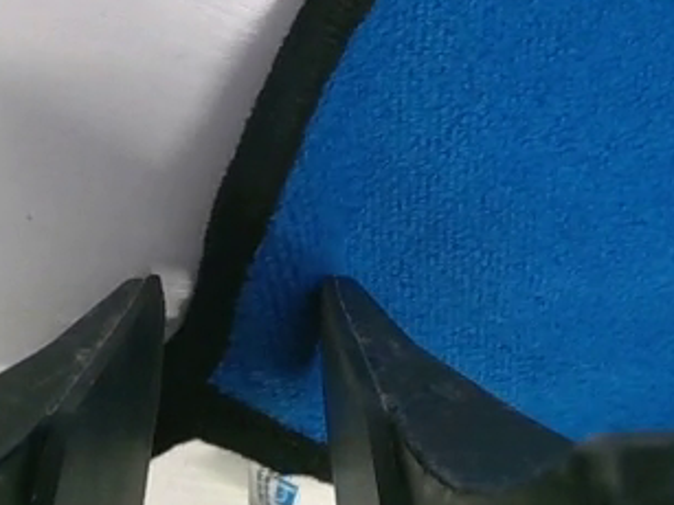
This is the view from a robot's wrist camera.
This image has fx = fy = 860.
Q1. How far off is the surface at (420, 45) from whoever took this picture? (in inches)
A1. Its depth is about 5.3 inches.

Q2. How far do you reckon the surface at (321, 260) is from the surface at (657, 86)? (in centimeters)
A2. ~6.6 centimeters

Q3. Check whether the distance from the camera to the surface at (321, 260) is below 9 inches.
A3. Yes.

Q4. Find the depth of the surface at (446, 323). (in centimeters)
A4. Roughly 17.1 centimeters.

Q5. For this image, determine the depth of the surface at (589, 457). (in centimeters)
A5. I'd estimate 3.8 centimeters.

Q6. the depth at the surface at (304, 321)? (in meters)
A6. 0.159 meters.

